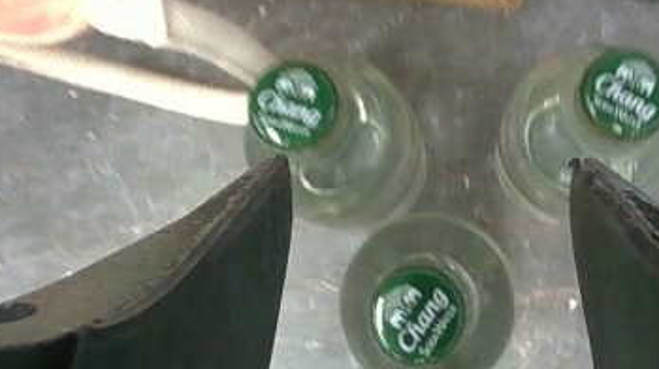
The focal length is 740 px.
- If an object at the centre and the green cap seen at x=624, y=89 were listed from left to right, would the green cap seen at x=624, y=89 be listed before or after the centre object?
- after
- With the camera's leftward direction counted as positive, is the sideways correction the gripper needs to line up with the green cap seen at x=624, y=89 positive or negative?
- negative
